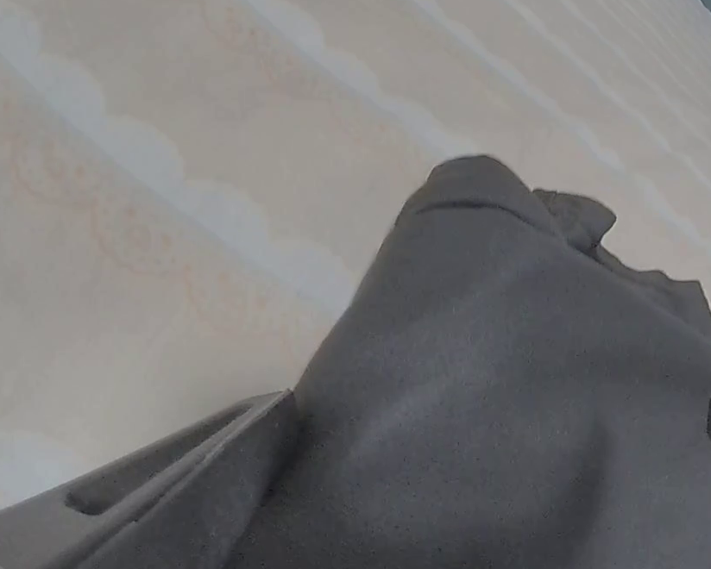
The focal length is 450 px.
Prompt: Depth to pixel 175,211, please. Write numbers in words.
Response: one hundred twenty millimetres

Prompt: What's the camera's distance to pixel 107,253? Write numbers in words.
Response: one hundred ten millimetres

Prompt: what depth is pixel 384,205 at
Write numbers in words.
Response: one hundred forty-eight millimetres

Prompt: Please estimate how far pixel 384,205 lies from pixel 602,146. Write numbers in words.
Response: one hundred sixty-one millimetres

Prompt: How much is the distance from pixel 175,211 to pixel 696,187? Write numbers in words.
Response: three hundred forty-seven millimetres

